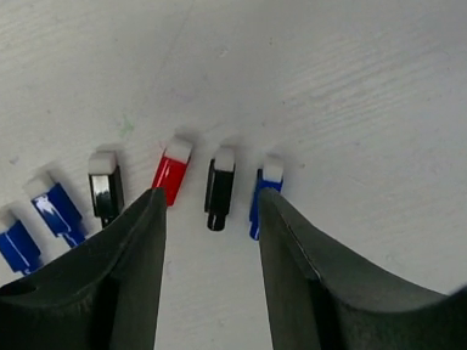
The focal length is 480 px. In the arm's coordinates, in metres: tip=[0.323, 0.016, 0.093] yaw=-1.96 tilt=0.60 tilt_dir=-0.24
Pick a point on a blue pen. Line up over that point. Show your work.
Blue pen: at (271, 173)
Going straight down, the gripper lands at: (229, 108)
Offset right in the picture ≈ 0.021 m
Offset up in the picture ≈ -0.029 m
Picture right, in the arm's axes = (cos(yaw), sin(yaw)) = (cos(-1.96), sin(-1.96)) = (-0.379, -0.925)
Picture up, in the arm's axes = (-sin(yaw), cos(yaw)) = (0.925, -0.379)
Move = offset right · picture right + offset up · picture up = 0.021 · (-0.379, -0.925) + (-0.029) · (0.925, -0.379) = (-0.035, -0.008) m
New position = tip + move = (0.323, 0.016) + (-0.035, -0.008) = (0.288, 0.008) m
Length of the move = √((-0.035)² + (-0.008)²) = 0.036 m
Lined up already (within 0.02 m)? 0.036 ≥ 0.02, so no
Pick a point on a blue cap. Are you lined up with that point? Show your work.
Blue cap: at (12, 240)
Going straight down, the gripper lands at: (229, 108)
Offset right in the picture ≈ -0.109 m
Offset up in the picture ≈ -0.069 m
Picture right, in the arm's axes = (cos(yaw), sin(yaw)) = (cos(-1.96), sin(-1.96)) = (-0.379, -0.925)
Picture up, in the arm's axes = (-sin(yaw), cos(yaw)) = (0.925, -0.379)
Move = offset right · picture right + offset up · picture up = -0.109 · (-0.379, -0.925) + (-0.069) · (0.925, -0.379) = (-0.023, 0.127) m
New position = tip + move = (0.323, 0.016) + (-0.023, 0.127) = (0.300, 0.143) m
Length of the move = √((-0.023)² + 0.127²) = 0.129 m
Lined up (within 0.02 m)? 0.129 ≥ 0.02, so no
